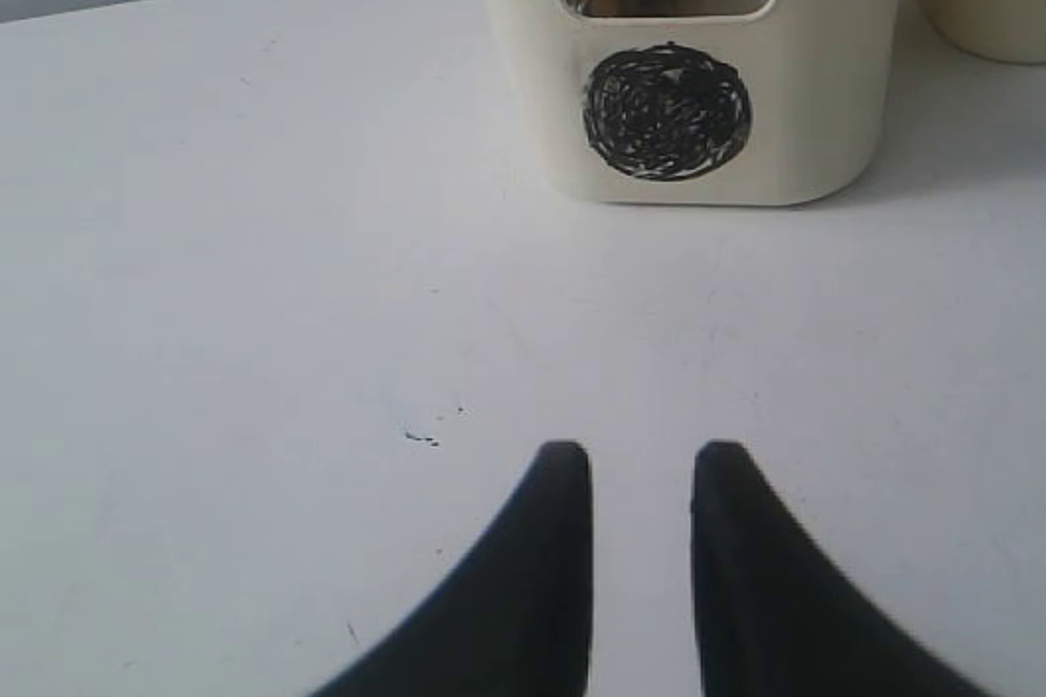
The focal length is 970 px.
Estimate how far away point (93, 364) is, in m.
0.384
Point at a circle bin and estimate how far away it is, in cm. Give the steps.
Pixel: (739, 93)
Edge pixels: (490, 13), (895, 13)
Apparent size = 895 − 490 = 405 px
Physical size ≈ 15.6 cm
Depth = focal length × physical size / apparent size = 970 × 15.6 / 405 = 37.4 cm
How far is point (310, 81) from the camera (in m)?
0.565
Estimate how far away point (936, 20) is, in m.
0.512
